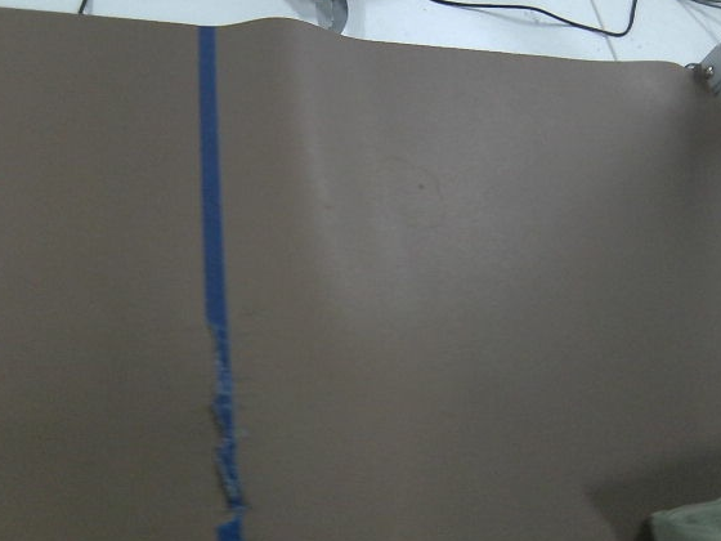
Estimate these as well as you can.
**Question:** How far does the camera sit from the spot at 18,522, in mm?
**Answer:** Around 239 mm

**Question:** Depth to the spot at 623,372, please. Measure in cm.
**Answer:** Around 32.2 cm

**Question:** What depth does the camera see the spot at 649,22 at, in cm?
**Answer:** Around 65.1 cm

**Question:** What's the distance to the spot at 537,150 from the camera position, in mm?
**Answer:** Around 385 mm

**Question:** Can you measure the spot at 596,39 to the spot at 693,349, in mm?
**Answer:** Around 407 mm

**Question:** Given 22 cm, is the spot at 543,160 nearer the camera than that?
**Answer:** Nope

